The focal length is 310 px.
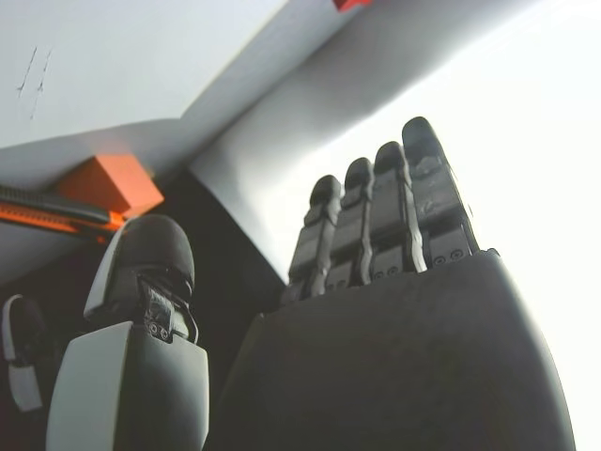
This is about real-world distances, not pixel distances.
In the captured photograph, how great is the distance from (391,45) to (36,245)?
0.553 metres

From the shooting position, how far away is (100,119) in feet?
0.754

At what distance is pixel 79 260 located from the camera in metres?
0.608

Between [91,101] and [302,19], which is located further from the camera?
[302,19]

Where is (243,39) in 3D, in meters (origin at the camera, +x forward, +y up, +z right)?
(0.243, 0.158, -0.061)

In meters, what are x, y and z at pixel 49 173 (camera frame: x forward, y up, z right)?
(0.273, 0.060, -0.244)

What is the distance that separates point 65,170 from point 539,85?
1.574ft

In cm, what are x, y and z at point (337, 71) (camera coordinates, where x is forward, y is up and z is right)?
(38.7, 21.1, 2.0)

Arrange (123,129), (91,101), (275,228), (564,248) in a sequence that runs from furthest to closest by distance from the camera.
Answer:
1. (275,228)
2. (564,248)
3. (123,129)
4. (91,101)

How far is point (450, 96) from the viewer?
35.5 centimetres

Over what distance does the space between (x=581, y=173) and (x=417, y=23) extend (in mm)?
247

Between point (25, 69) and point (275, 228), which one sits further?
point (275, 228)

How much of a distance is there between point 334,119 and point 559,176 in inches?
10.93

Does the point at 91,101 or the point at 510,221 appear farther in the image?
the point at 510,221

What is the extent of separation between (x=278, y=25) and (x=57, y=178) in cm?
25.4

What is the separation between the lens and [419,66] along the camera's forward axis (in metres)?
0.350

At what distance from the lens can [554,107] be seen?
0.324 metres

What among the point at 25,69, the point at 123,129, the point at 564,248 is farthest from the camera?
the point at 564,248

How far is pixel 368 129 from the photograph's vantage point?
407mm

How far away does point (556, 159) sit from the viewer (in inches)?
13.65

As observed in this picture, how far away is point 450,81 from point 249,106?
26.0 cm

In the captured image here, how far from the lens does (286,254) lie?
53.7cm

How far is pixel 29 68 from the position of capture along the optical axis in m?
0.144
